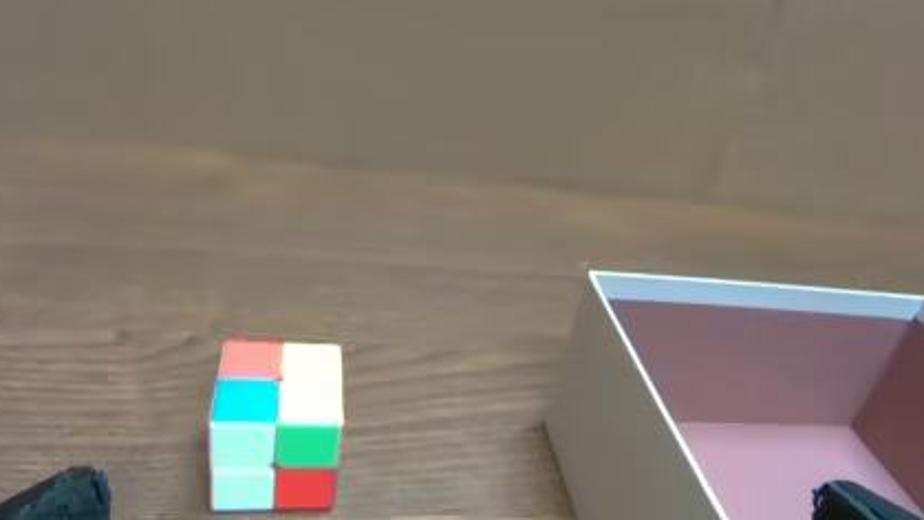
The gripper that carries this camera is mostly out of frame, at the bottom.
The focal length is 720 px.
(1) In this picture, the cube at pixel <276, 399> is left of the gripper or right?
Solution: left
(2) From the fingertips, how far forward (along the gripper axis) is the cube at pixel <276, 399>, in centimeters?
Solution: 15.4 centimeters
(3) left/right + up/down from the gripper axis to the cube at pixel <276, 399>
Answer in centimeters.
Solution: left: 7.3 centimeters, down: 10.2 centimeters
